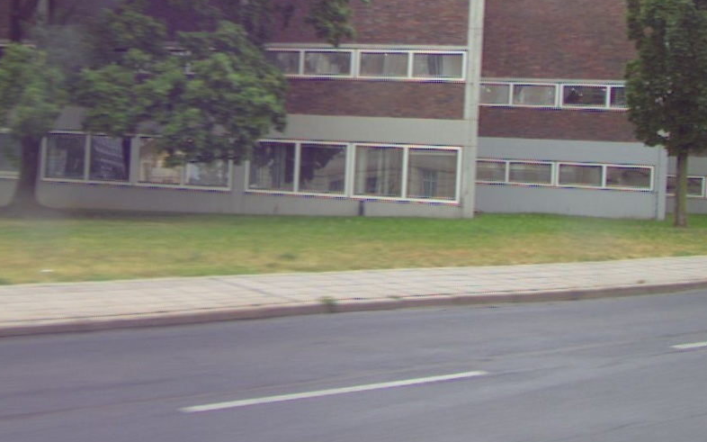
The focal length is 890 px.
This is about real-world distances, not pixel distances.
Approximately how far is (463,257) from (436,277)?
294 centimetres

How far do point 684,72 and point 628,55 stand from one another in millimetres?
2301

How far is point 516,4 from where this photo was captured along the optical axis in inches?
1386

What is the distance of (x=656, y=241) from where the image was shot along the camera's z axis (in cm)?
2110

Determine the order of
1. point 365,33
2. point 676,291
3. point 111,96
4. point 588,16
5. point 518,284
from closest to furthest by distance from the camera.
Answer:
point 518,284 < point 676,291 < point 111,96 < point 365,33 < point 588,16

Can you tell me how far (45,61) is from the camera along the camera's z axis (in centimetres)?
1732

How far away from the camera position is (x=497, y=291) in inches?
531

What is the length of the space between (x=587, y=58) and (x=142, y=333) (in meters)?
29.2

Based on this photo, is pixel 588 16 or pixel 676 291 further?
pixel 588 16

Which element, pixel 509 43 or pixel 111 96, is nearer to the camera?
pixel 111 96

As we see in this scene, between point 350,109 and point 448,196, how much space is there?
13.1 feet

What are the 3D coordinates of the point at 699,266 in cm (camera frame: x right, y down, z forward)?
(599, 74, 1744)

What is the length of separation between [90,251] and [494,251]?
7905 mm

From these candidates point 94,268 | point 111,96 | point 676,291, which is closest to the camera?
point 94,268

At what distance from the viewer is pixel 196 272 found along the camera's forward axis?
12.4 metres

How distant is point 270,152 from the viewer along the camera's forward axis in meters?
28.7

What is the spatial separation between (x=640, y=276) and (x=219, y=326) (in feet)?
28.3

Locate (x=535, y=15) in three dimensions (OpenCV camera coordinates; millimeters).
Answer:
(6651, -7455, 35189)

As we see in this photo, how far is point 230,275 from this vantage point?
12.1m

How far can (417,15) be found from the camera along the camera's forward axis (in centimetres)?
2829

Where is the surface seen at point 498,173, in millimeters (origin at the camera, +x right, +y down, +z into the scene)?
(5306, -1750, 35448)

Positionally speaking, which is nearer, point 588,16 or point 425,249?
point 425,249

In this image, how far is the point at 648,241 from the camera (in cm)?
2112
